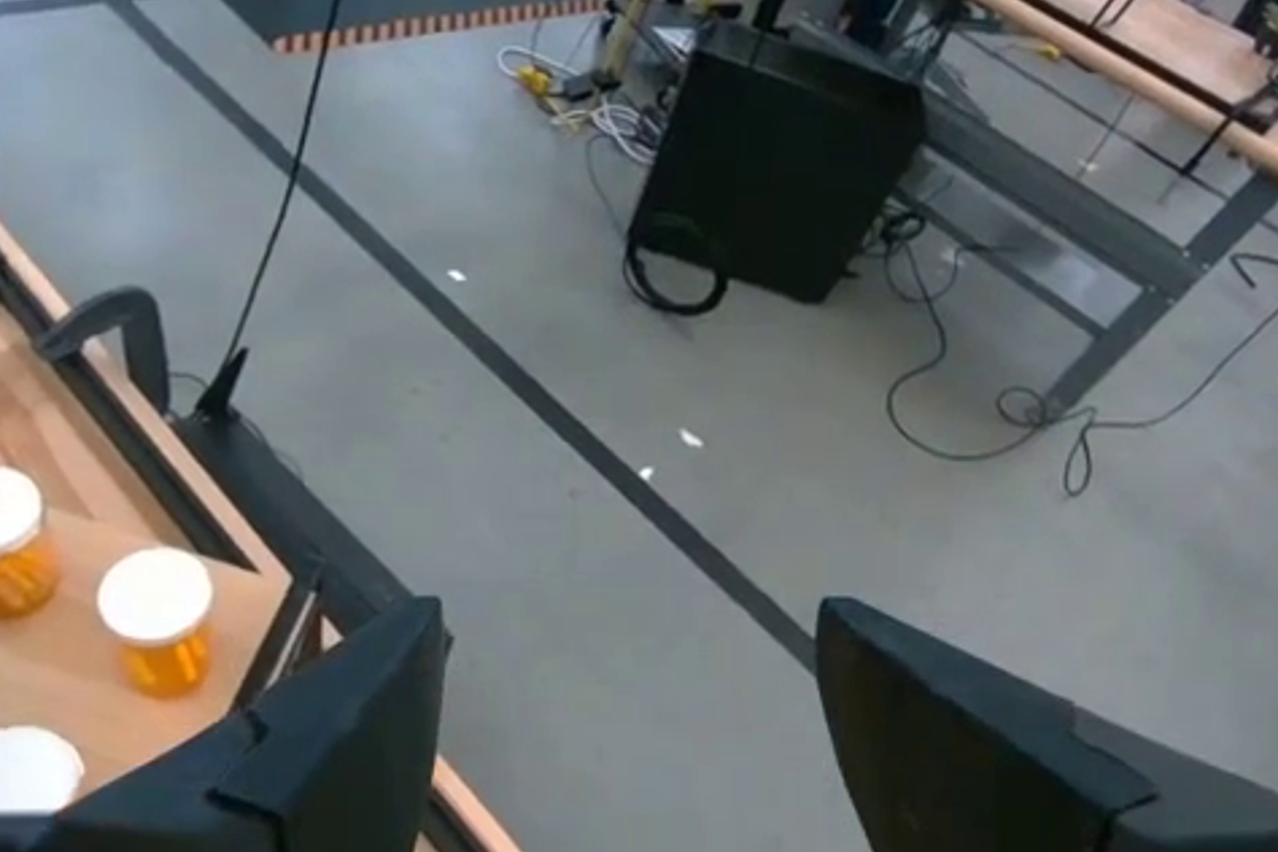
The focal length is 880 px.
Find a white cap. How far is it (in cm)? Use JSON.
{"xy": [152, 594], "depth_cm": 37.2}
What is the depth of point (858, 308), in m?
2.573
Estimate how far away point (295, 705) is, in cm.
7.5
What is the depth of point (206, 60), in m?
2.556
